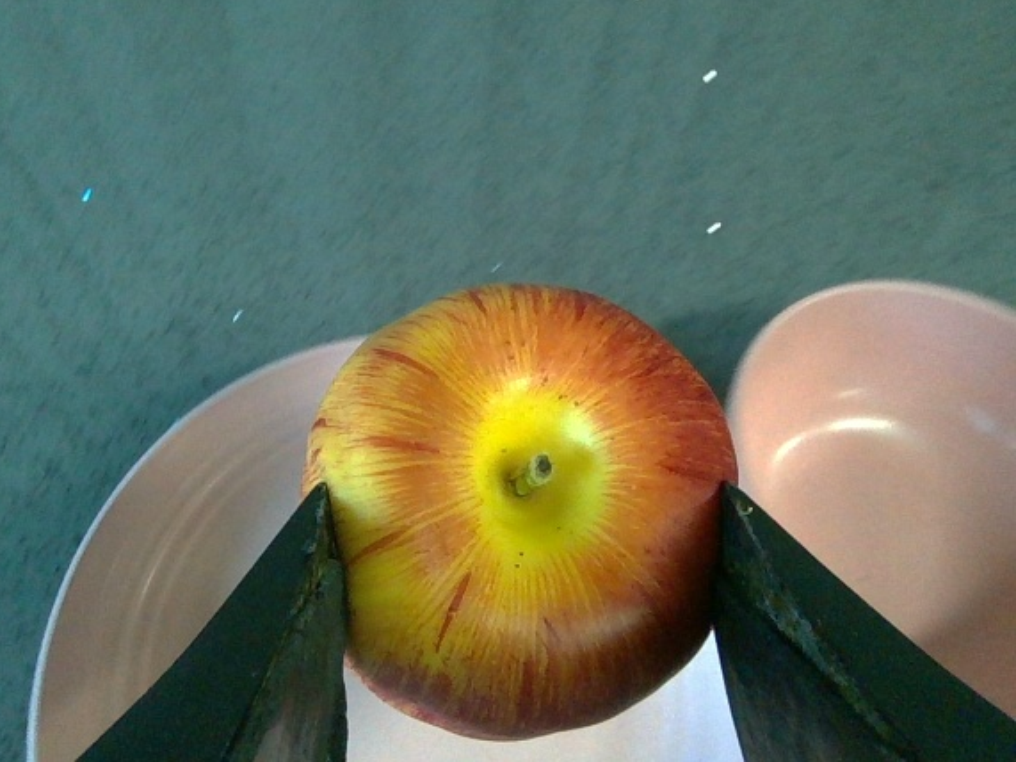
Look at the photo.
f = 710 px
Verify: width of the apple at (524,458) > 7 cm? no
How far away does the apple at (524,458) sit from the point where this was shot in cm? 9.7
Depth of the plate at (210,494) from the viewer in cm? 23.0
